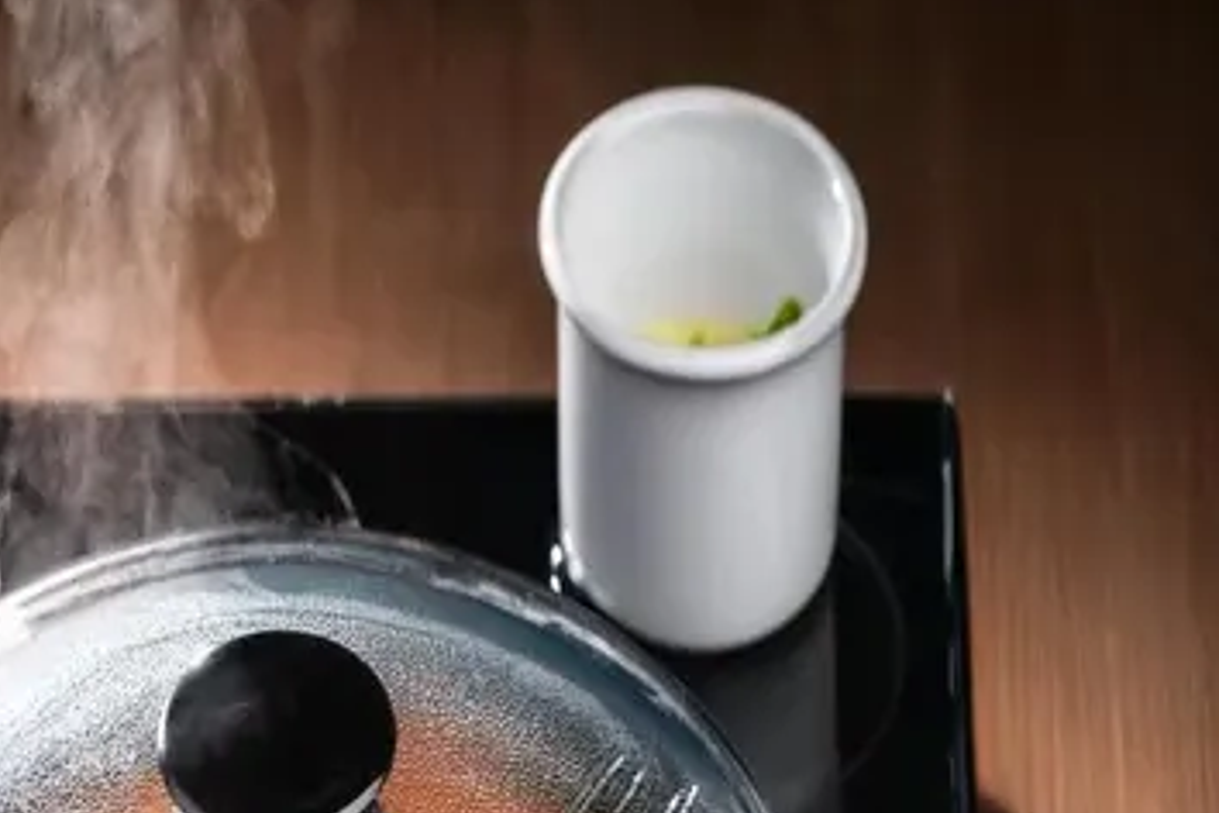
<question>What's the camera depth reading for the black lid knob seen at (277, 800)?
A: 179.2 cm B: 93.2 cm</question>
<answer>B</answer>
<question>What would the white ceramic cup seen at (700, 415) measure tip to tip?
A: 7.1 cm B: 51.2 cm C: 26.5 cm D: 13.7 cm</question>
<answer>D</answer>
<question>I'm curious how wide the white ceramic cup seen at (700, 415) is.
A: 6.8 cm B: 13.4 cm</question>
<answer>A</answer>
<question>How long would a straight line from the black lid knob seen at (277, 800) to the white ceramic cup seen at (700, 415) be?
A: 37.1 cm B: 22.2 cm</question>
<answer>B</answer>
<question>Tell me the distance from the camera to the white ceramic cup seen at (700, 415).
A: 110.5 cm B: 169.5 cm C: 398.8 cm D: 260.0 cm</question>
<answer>A</answer>
